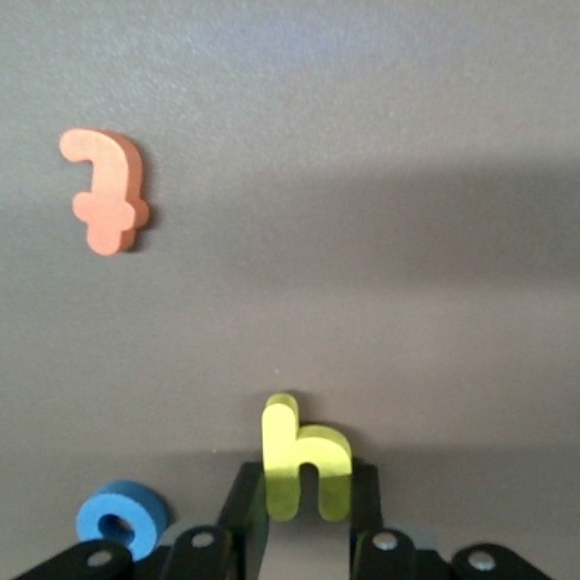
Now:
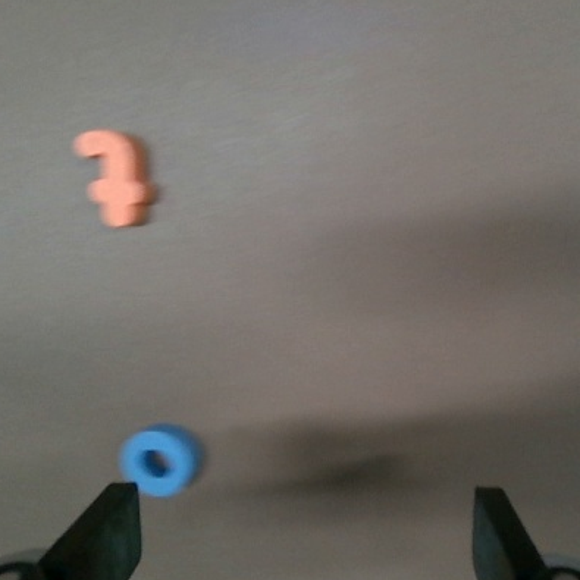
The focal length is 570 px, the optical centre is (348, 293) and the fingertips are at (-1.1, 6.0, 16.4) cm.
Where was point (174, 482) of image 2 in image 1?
[140, 545]
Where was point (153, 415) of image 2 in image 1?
[116, 472]
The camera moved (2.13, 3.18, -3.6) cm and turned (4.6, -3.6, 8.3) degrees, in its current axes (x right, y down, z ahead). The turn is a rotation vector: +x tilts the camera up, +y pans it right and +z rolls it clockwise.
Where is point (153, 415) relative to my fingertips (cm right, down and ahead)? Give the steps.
Match in image 1: (116, 472)
Lens distortion: small
Without the rotation = (116, 472) rotated by (-4.6, 3.6, -8.3) degrees = (182, 549)
Parallax in y = 549 - 415 = 134 px
Pixels from centre = 549 - 293 = 256 px
Depth = (focal length * move down - pixels from centre * move ahead) / parallax = (570 * 3.18 - 256 * (-3.6)) / 134 = (1812.6 - (-921.6)) / 134 = 2734.2 / 134 = 20.4 cm
Right of the camera = (x - centre x) * depth / focal length = (153 - 348) * 20.4 / 570 = -7.0 cm
Down from the camera = (y - centre y) * depth / focal length = (415 - 293) * 20.4 / 570 = 4.4 cm
Offset = (right, down, depth) - fingertips = (-7.0, 4.4, 20.4) - (-1.1, 6.0, 16.4) = (-5.9, -1.6, 4.0) cm
Between the fingers? no
